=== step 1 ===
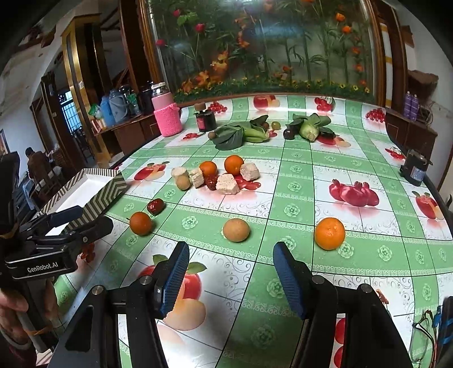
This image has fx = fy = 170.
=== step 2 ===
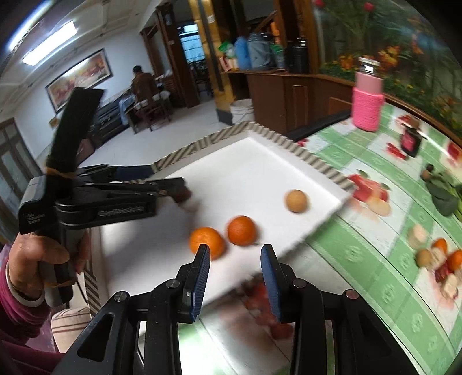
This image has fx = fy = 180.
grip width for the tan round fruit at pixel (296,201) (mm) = 29
